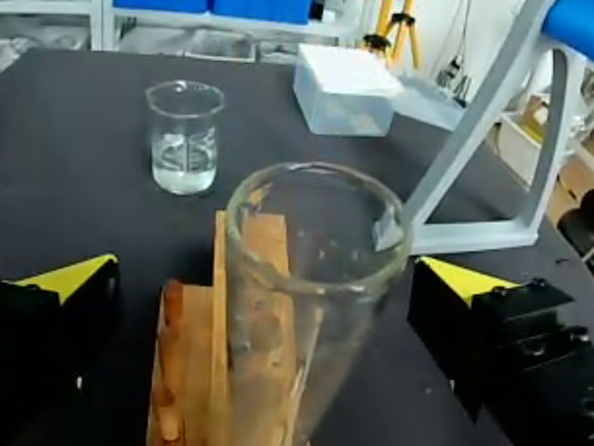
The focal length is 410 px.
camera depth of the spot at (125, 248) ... 12 in
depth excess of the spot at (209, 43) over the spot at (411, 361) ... 63 in
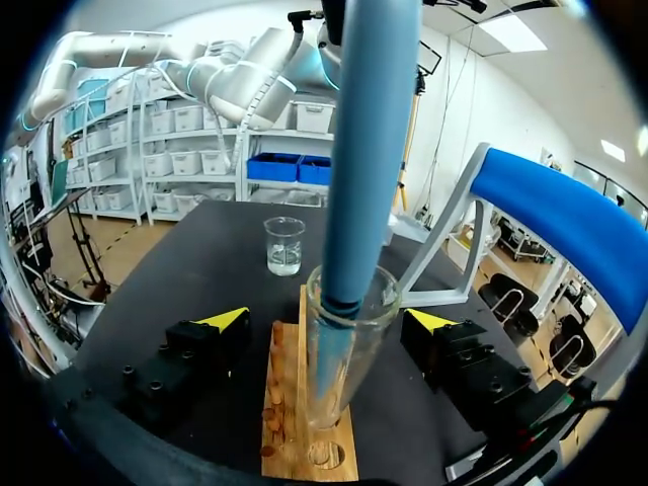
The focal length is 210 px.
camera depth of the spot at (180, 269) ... 12 in
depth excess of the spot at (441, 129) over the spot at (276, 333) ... 72 in
